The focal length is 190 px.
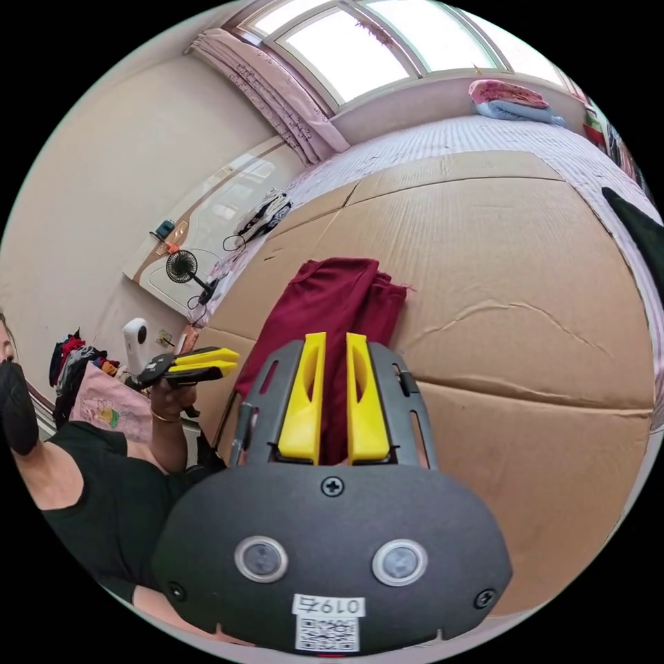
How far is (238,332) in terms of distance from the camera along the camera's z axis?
690mm

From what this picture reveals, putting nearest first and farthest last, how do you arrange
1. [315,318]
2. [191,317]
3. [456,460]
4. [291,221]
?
1. [456,460]
2. [315,318]
3. [291,221]
4. [191,317]

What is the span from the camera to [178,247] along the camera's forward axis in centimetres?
142.3

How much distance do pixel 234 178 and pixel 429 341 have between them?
2.802 meters

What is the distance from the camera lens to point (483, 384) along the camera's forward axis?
0.204 m

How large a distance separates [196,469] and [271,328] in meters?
0.592

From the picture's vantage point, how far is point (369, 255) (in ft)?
1.543

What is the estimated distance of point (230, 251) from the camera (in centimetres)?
168.3

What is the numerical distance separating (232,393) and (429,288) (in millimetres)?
576

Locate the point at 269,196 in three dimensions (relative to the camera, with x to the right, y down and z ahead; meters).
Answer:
(-0.528, -1.197, 1.331)

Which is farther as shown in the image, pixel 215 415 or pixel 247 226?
pixel 247 226

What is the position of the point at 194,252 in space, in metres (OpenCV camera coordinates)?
(-1.385, -0.853, 1.534)

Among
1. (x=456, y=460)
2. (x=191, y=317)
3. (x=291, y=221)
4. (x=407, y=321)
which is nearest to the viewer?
(x=456, y=460)

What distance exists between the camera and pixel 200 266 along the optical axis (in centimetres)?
159.0

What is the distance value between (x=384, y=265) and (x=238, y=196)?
7.837 ft

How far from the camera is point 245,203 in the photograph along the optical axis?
184.8 centimetres

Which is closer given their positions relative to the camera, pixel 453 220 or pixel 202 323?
pixel 453 220

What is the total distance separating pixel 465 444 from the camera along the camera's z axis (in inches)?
7.26

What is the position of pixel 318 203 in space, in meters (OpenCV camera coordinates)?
(-0.079, -0.814, 1.011)

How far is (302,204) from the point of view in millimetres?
1331

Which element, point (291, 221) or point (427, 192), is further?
point (291, 221)

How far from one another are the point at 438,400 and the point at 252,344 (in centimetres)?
52.7

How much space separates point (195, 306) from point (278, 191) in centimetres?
124.8
